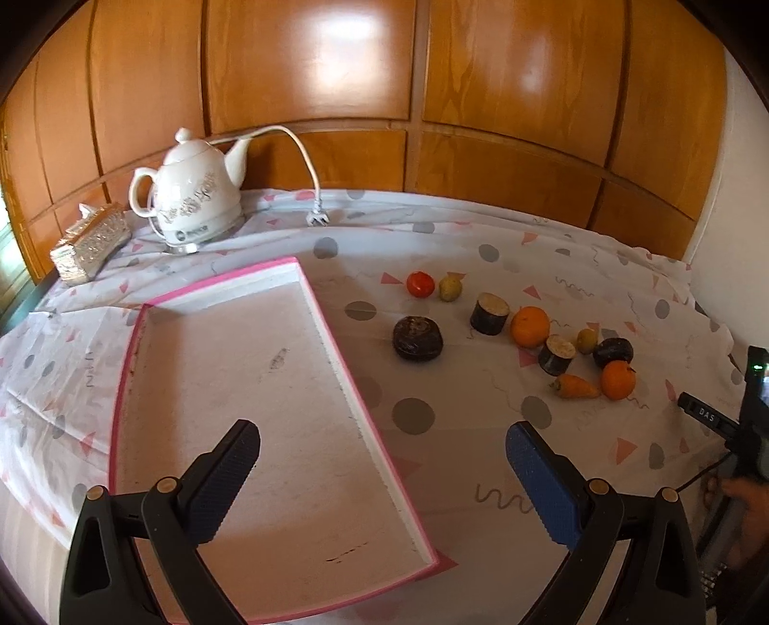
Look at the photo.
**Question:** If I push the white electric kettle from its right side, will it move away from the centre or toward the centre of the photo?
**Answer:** away from the centre

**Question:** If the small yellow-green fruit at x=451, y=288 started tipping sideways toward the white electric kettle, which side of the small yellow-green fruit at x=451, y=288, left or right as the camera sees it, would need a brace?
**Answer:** left

